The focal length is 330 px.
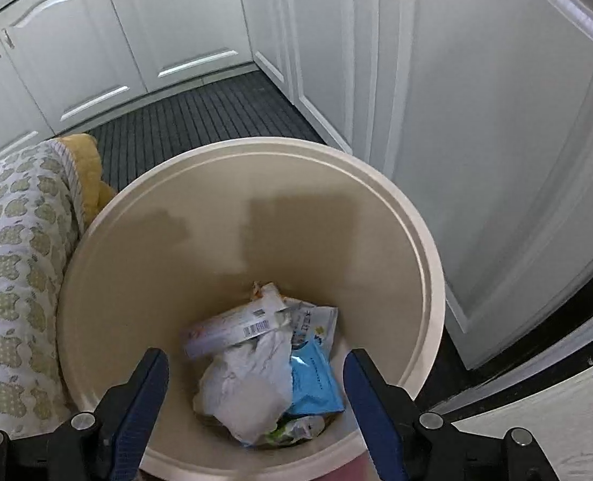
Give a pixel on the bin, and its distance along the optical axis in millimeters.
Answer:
(431, 265), 196 millimeters

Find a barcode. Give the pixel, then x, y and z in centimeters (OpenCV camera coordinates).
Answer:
(257,329), at (-4.2, 9.9, 35.5)

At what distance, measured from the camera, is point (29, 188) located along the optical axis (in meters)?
0.176

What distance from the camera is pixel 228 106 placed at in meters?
1.141

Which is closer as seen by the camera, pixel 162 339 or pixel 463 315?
pixel 162 339

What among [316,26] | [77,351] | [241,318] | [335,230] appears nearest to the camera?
[77,351]

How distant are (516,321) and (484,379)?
0.629ft

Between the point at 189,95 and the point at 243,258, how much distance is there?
3.672ft

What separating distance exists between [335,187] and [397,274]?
87mm

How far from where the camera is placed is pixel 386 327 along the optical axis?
0.275 meters

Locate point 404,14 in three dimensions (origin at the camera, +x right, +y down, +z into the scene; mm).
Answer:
(162, -318, 370)

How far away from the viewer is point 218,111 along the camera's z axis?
1.129 m

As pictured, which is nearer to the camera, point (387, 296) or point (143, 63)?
point (387, 296)

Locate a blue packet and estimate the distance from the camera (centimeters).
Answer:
[314, 381], 33.0 centimeters

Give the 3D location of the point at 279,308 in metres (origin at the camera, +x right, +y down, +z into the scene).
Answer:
(-0.018, 0.076, 0.362)

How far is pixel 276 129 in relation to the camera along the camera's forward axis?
102.0 centimetres

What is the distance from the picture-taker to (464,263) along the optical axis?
474 millimetres

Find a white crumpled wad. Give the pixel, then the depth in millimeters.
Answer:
(248, 386), 317 millimeters

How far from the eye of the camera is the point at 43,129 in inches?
41.97

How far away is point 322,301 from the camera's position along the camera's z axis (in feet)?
1.350

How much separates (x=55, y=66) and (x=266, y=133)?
2.941ft
